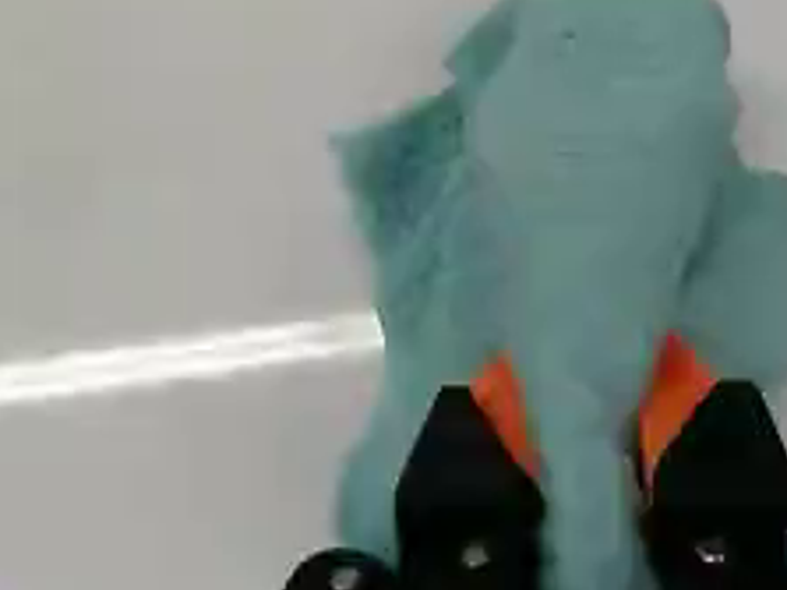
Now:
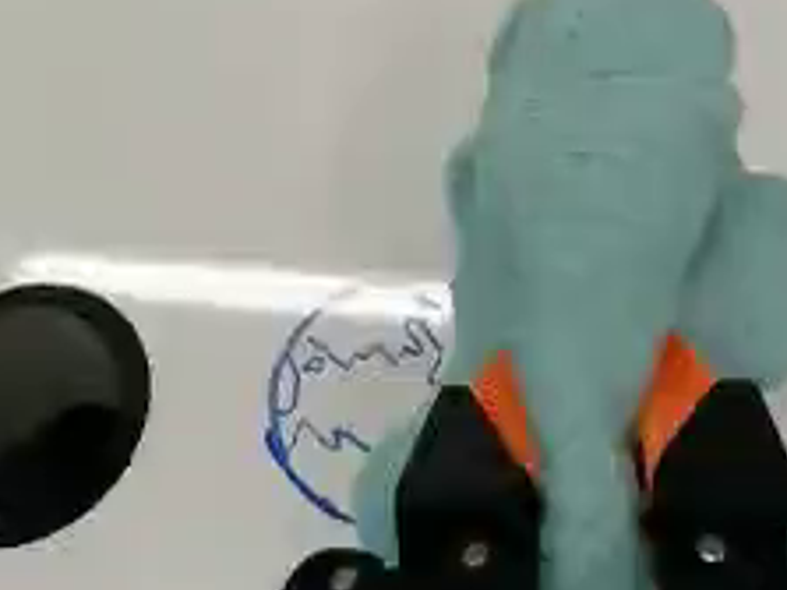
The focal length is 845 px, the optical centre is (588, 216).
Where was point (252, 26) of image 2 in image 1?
out of view
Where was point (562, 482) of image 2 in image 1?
moved
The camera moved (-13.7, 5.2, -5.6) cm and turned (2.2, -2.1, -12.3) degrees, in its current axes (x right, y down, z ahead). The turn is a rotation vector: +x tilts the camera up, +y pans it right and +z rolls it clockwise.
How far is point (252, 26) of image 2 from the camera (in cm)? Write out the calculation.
In image 1: out of view, so can't triangulate
Depth ≈ 34.4 cm
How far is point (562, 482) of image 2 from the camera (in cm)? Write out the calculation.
In image 1: it moved, so can't triangulate
Depth ≈ 13.2 cm
